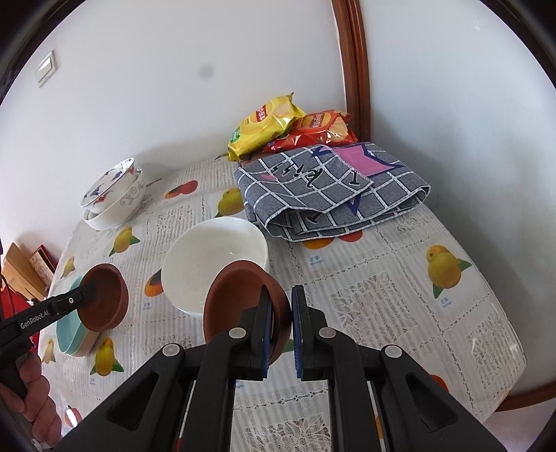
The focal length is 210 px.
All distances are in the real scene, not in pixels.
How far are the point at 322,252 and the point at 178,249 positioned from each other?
0.581 ft

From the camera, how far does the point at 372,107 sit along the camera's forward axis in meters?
0.474

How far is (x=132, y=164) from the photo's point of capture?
0.375 metres

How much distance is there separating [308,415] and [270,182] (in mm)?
295

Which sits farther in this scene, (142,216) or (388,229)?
(142,216)

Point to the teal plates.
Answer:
(69, 333)

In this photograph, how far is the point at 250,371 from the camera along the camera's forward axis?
0.209ft

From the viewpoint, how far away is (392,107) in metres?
0.405

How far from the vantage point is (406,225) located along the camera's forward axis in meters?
0.270

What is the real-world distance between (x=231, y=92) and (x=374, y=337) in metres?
0.564

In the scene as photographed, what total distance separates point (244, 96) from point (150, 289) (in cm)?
47.6

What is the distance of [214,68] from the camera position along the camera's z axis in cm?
37.5

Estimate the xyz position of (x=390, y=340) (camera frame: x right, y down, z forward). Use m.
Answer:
(0.109, 0.104, 0.178)

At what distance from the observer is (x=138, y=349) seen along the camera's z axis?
0.673 ft

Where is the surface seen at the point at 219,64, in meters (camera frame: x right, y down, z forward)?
(-0.150, -0.412, 0.372)

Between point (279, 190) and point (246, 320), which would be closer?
point (246, 320)

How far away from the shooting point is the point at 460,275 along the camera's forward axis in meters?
0.200

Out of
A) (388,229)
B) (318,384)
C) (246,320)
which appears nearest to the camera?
(246,320)
